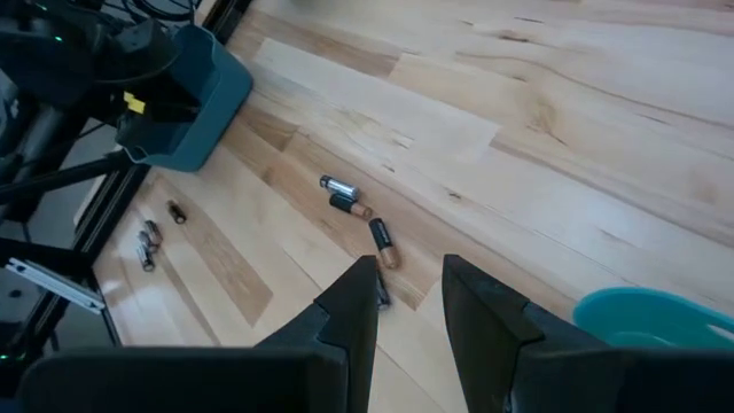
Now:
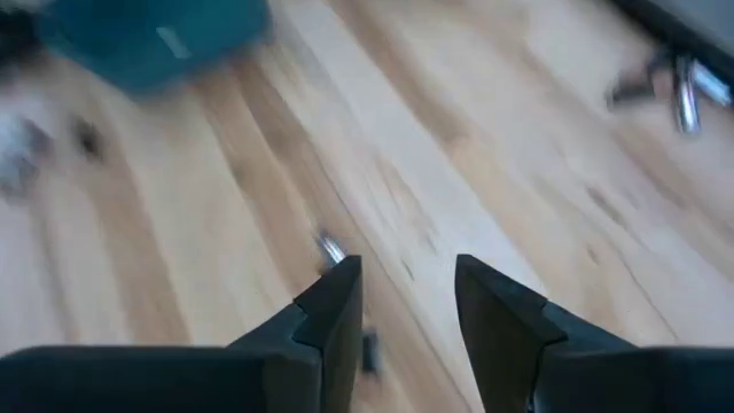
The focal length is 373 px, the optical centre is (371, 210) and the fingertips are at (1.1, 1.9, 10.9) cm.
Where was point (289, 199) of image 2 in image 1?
[299, 172]
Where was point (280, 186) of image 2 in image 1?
[291, 168]
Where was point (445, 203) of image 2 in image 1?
[402, 113]
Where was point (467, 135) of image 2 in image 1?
[398, 60]
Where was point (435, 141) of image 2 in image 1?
[380, 79]
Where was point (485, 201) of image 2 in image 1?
[427, 93]
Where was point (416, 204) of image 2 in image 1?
[380, 125]
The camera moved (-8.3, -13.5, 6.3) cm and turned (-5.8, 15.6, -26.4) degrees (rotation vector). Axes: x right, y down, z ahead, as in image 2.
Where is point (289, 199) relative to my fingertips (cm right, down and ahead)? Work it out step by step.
Same point in image 1: (299, 172)
Lens distortion: small
With the camera's turn undone = (299, 172) rotated by (5.8, -15.6, 26.4) degrees = (223, 73)
Parallax in y = 73 - 199 = -126 px
Pixels from centre = 73 - 210 = -137 px
Depth = (focal length * move down - pixels from centre * move ahead) / parallax = (373 * (-13.5) - (-137) * 6.3) / (-126) = (-5035.5 - (-863.1)) / (-126) = -4172.4 / (-126) = 33.1 cm
Right of the camera = (x - centre x) * depth / focal length = (289 - 371) * 33.1 / 373 = -7.3 cm
Down from the camera = (y - centre y) * depth / focal length = (199 - 210) * 33.1 / 373 = -1.0 cm
From the fingertips = (right, down, depth) - fingertips = (-7.3, -1.0, 33.1) - (1.1, 1.9, 10.9) = (-8.4, -2.9, 22.2) cm
Is that point where the fingertips would close? no
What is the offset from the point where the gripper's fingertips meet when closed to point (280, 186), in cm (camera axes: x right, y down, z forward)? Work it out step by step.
Same point in image 1: (291, 168)
Lens distortion: small
With the camera's turn undone = (291, 168) rotated by (5.8, -15.6, 26.4) degrees = (217, 64)
Parallax in y = 64 - 186 = -122 px
Pixels from centre = 64 - 210 = -146 px
Depth = (focal length * move down - pixels from centre * move ahead) / parallax = (373 * (-13.5) - (-146) * 6.3) / (-122) = (-5035.5 - (-919.8)) / (-122) = -4115.7 / (-122) = 33.7 cm
Right of the camera = (x - centre x) * depth / focal length = (280 - 371) * 33.7 / 373 = -8.2 cm
Down from the camera = (y - centre y) * depth / focal length = (186 - 210) * 33.7 / 373 = -2.2 cm
From the fingertips = (right, down, depth) - fingertips = (-8.2, -2.2, 33.7) - (1.1, 1.9, 10.9) = (-9.3, -4.1, 22.8) cm
Is that point where the fingertips would close? no
